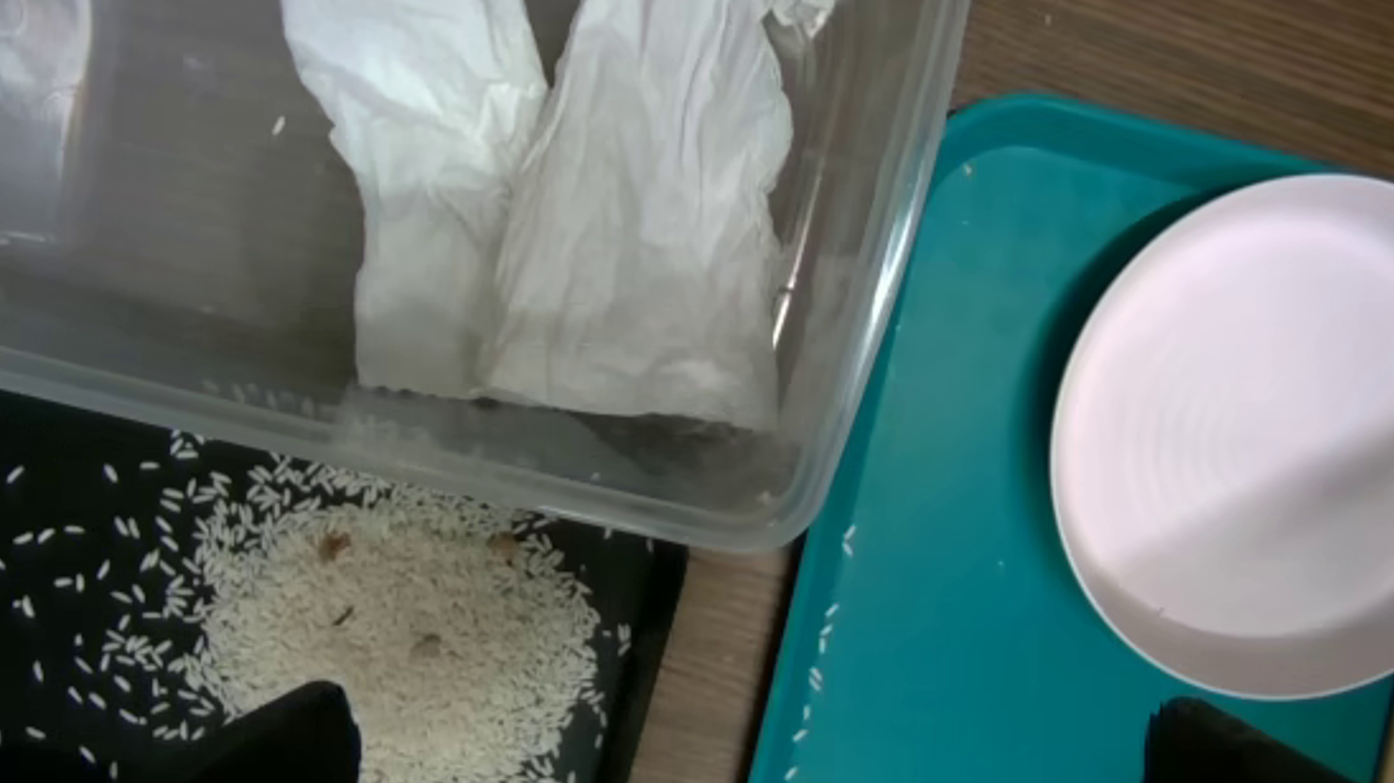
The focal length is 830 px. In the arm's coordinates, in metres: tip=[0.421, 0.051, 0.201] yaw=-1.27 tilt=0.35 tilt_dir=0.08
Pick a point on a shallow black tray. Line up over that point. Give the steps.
Shallow black tray: pixel (3, 430)
Where the gripper would land: (717, 530)
Error right in the image: about -0.239 m
Error up in the image: about 0.013 m
Image right, in the arm's axes = (cos(yaw), sin(yaw)) = (cos(-1.27), sin(-1.27)) = (0.296, -0.955)
Image up, in the arm's axes = (-sin(yaw), cos(yaw)) = (0.955, 0.296)
Move = error right * image right + error up * image up = -0.239 * (0.296, -0.955) + 0.013 * (0.955, 0.296) = (-0.058, 0.232) m
Target = tip + move = (0.421, 0.051) + (-0.058, 0.232) = (0.363, 0.283) m
Distance to move = sqrt((-0.058)^2 + 0.232^2) = 0.239 m
Lined up before the move (within 0.02 m)? 0.239 >= 0.02, so no
